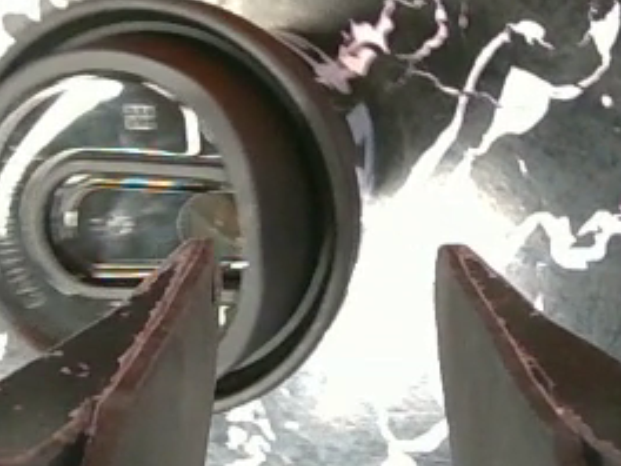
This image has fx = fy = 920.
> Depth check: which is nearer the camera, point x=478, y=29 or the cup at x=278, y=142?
The cup at x=278, y=142
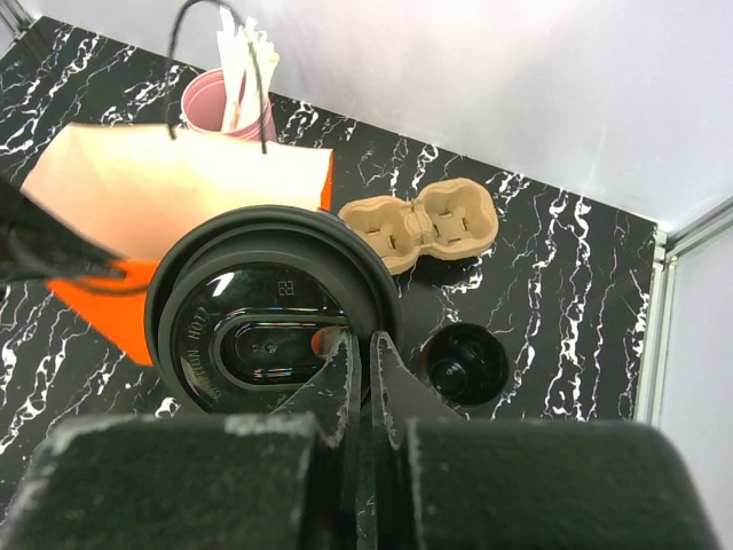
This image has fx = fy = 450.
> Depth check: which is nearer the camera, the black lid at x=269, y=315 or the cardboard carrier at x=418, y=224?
The black lid
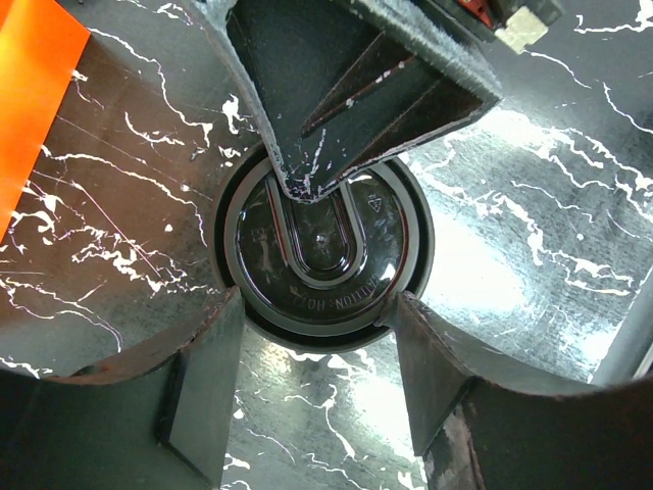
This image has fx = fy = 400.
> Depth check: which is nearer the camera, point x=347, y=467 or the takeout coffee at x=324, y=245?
The takeout coffee at x=324, y=245
